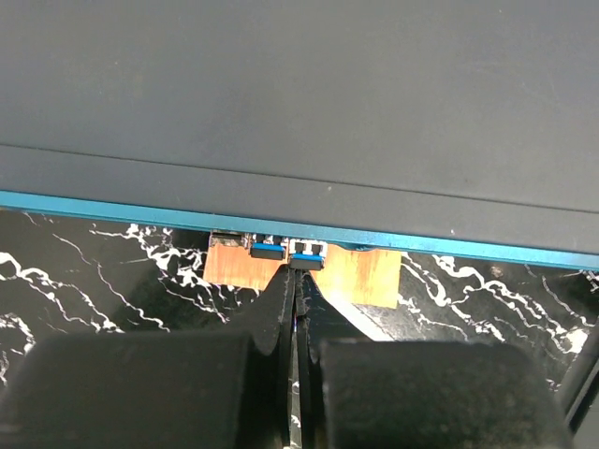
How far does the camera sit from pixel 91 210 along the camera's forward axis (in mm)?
120

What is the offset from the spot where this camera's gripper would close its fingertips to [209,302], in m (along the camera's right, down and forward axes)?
(-0.101, 0.065, 0.260)

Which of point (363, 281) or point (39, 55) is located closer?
point (39, 55)

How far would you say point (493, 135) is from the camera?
0.449 ft

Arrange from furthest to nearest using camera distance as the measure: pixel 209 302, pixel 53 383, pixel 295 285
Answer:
pixel 209 302 → pixel 295 285 → pixel 53 383

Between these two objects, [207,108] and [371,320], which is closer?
[207,108]

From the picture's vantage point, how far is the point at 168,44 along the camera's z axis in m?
0.129

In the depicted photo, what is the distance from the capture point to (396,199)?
0.429 feet

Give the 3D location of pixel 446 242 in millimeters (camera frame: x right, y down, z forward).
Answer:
(53, 5, 132)

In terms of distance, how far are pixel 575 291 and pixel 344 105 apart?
0.487 metres

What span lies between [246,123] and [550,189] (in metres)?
0.116

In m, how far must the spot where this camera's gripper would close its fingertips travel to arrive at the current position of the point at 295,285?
0.030

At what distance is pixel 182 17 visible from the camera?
13.1 centimetres

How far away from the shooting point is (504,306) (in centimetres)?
44.8

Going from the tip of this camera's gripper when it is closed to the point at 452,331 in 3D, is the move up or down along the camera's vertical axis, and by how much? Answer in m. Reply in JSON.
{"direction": "down", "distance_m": 0.105}

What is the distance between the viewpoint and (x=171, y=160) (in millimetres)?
125

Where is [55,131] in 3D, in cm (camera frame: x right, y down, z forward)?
(-8.3, -3.3, 12.2)

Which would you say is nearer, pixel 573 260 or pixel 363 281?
pixel 573 260

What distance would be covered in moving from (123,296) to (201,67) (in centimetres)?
34.2

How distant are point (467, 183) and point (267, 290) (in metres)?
0.083

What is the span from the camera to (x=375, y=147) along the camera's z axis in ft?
0.434

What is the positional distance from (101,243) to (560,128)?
1.391 feet

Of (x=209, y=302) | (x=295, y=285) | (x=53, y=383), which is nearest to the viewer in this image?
(x=53, y=383)

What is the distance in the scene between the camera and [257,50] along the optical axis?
132mm

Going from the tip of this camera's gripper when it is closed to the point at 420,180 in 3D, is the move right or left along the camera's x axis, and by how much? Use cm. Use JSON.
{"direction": "right", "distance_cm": 4.5}

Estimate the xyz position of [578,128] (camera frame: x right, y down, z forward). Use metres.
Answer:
(0.108, -0.039, 0.140)

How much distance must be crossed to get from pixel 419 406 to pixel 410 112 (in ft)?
0.404
